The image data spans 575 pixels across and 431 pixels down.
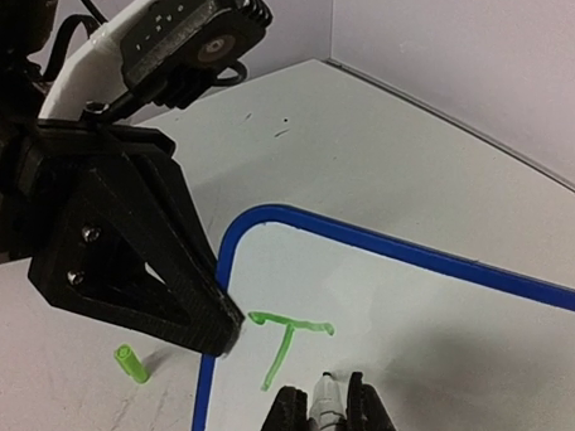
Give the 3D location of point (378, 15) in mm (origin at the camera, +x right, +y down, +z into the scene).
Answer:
(143, -319, 633)

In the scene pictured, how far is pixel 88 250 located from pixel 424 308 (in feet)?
0.38

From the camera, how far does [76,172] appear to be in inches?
5.49

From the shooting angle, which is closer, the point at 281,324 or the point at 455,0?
the point at 281,324

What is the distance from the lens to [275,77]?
665mm

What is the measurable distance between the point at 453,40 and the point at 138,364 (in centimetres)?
55.1

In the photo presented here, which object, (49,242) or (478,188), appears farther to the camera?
(478,188)

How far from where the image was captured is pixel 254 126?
1.827 feet

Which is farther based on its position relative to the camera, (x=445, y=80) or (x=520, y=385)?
(x=445, y=80)

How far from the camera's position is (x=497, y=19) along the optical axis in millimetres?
474

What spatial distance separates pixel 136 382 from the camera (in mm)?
295

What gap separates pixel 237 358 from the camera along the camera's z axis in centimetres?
14.8

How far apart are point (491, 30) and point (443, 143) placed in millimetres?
168

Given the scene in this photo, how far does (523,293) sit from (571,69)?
0.46m

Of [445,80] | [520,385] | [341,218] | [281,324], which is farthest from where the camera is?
[445,80]

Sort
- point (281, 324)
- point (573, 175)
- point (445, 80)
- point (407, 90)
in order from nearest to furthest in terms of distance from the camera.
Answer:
point (281, 324) → point (573, 175) → point (445, 80) → point (407, 90)

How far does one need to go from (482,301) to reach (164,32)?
12.9 cm

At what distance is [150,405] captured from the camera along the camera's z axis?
0.28 metres

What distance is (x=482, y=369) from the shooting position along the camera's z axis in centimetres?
11.4

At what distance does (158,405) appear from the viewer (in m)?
0.28

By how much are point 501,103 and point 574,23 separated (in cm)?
16.0

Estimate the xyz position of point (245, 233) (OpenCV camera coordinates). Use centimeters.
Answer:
(-1.4, 0.6, 14.0)

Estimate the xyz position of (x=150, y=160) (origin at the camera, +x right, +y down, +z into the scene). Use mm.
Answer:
(-55, -21, 167)
